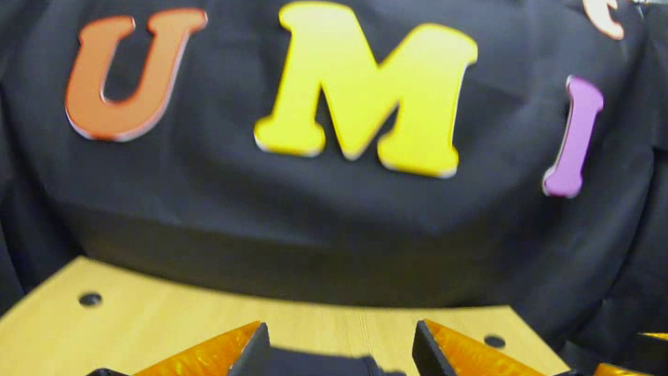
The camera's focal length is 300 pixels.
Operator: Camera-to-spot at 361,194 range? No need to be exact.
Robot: Roughly 48 cm
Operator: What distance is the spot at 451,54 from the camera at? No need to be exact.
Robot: Roughly 43 cm
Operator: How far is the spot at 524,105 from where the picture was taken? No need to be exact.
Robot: Roughly 46 cm
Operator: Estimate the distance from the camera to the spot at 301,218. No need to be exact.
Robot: Roughly 49 cm
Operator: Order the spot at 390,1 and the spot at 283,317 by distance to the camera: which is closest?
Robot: The spot at 390,1
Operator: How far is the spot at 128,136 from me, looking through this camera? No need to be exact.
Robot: Roughly 42 cm
